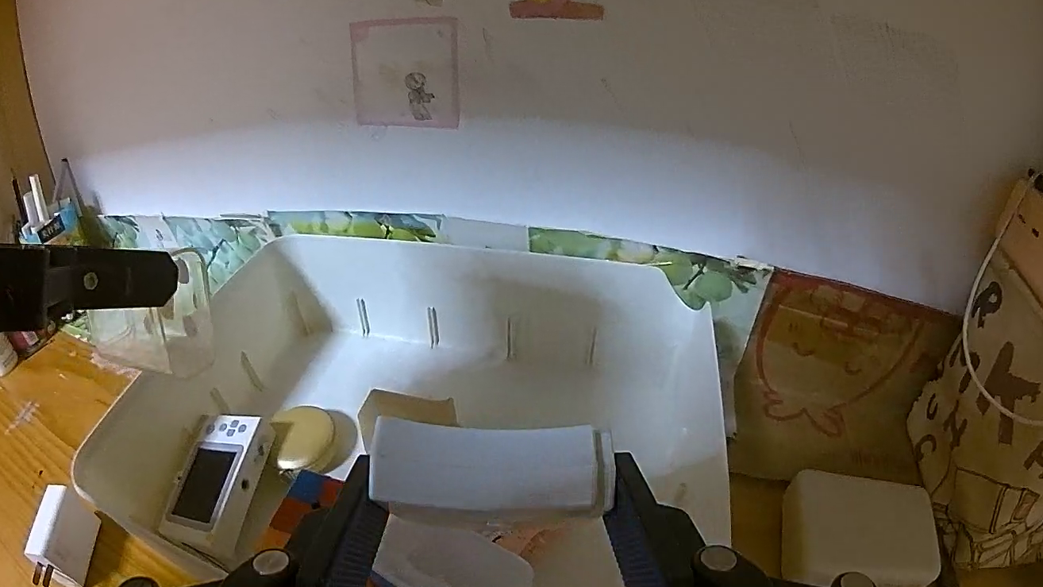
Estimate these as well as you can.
Vertical direction in the photo, the lidded tub at x=446, y=580 to the white case at x=490, y=465: up.
the depth move for the white case at x=490, y=465 to reach the lidded tub at x=446, y=580, relative to the camera, is farther
